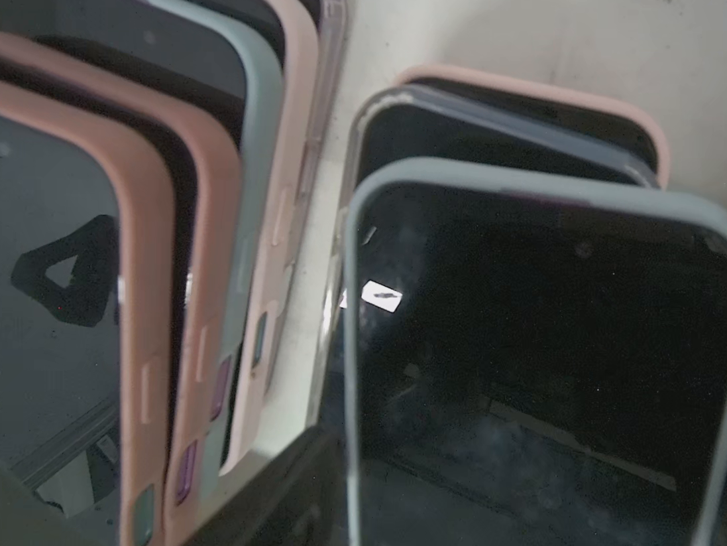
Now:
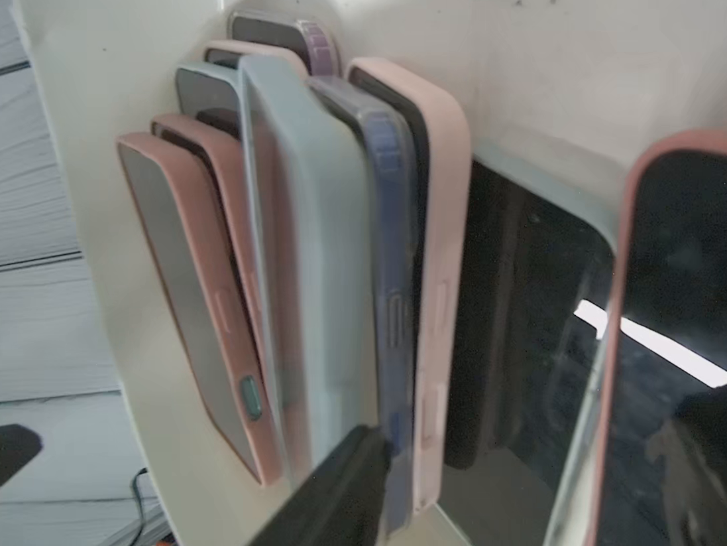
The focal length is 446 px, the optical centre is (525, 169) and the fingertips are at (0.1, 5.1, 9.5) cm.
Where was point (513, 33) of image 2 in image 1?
[614, 22]
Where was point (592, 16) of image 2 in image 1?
[711, 21]
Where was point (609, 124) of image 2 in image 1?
[710, 121]
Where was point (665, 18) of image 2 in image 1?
out of view
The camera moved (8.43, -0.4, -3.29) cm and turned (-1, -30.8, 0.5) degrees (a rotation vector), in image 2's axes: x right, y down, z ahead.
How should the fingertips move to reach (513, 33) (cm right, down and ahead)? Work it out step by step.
Same point in image 1: (614, 22)
Lens distortion: small
Corrected for the turn = (614, 22) rotated by (1, 30.8, -0.5) degrees = (928, -38)
Parallax in x = 928 - 513 = 415 px
Pixels from centre = 928 - 525 = 403 px
Depth = (focal length · move right - pixels from centre · move ahead) / parallax = (446 · 8.43 - 403 · (-3.29)) / 415 = (3759.78 - (-1325.87)) / 415 = 5085.65 / 415 = 12.3 cm
Right of the camera ≈ -0.3 cm
Down from the camera ≈ -3.5 cm
From the fingertips = (right, down, depth) - fingertips = (-0.3, -3.5, 12.3) - (0.1, 5.1, 9.5) = (-0.4, -8.6, 2.8) cm
Between the fingers? no
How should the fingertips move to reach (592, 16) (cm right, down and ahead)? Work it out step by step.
Same point in image 1: (711, 21)
Lens distortion: small
Corrected for the turn = (711, 21) rotated by (1, 30.8, -0.5) degrees = (1128, -76)
Parallax in x = 1128 - 592 = 536 px
Pixels from centre = 1128 - 525 = 603 px
Depth = (focal length · move right - pixels from centre · move ahead) / parallax = (446 · 8.43 - 603 · (-3.29)) / 536 = (3759.78 - (-1983.87)) / 536 = 5743.65 / 536 = 10.7 cm
Right of the camera ≈ 1.6 cm
Down from the camera ≈ -3.4 cm
From the fingertips = (right, down, depth) - fingertips = (1.6, -3.4, 10.7) - (0.1, 5.1, 9.5) = (1.5, -8.5, 1.2) cm
Between the fingers? no
